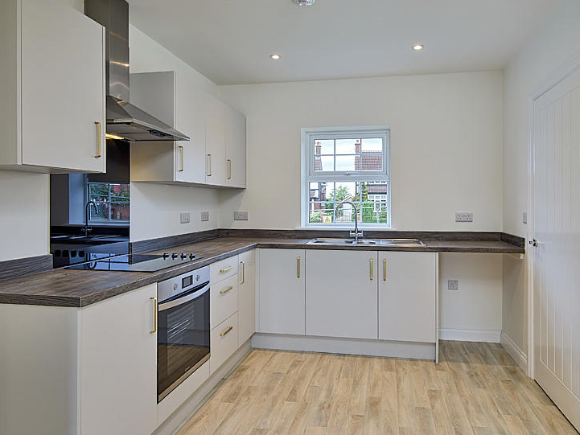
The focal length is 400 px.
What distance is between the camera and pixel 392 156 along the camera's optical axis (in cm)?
381

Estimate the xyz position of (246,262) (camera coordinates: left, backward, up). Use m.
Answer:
(0.35, -3.31, -0.37)

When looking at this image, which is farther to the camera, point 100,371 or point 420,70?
point 420,70

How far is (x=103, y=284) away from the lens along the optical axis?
180cm

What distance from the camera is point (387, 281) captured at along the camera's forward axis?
127 inches

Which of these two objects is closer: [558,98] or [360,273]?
[558,98]

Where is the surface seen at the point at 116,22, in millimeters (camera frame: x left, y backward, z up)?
(1006, -2403, 1134)

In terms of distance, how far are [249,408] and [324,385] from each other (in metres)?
0.57

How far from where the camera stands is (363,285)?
329 centimetres

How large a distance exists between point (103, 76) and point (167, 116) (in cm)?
68

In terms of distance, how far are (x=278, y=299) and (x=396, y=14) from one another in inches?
92.7

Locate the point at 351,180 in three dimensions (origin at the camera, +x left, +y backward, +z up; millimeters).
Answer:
(-636, -4056, 376)

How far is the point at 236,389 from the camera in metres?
2.76

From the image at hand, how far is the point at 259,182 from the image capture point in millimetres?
4125

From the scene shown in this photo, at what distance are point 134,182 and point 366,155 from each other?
7.27 ft

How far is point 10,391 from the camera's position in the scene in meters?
1.62

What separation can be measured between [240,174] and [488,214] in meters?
2.37

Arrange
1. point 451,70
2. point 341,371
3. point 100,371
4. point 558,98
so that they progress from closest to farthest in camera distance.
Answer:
1. point 100,371
2. point 558,98
3. point 341,371
4. point 451,70

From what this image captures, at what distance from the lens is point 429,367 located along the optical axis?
10.1 ft

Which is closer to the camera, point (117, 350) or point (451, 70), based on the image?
point (117, 350)

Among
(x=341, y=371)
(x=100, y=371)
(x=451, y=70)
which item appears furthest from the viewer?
(x=451, y=70)

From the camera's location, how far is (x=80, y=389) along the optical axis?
1568mm

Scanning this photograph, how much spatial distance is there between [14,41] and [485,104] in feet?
11.5
